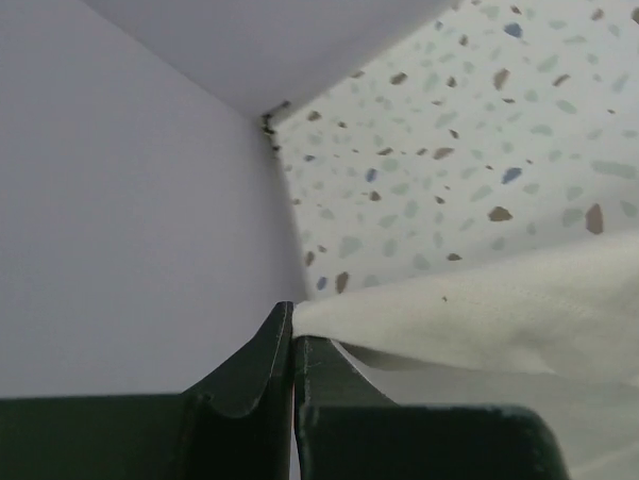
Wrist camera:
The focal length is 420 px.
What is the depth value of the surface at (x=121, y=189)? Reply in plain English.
The camera depth at the surface at (x=121, y=189) is 34.4 centimetres.

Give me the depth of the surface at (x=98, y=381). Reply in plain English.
From where the picture was taken, the surface at (x=98, y=381) is about 26.5 centimetres away.

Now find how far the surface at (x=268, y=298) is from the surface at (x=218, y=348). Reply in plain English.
The segment joining the surface at (x=218, y=348) and the surface at (x=268, y=298) has a length of 9.9 centimetres.

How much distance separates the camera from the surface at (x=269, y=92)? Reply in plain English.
Along the camera's viewing axis, the surface at (x=269, y=92) is 55.7 centimetres out.

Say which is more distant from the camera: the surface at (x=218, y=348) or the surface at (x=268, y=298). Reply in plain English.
Of the surface at (x=218, y=348) and the surface at (x=268, y=298), the one sitting further away is the surface at (x=268, y=298).

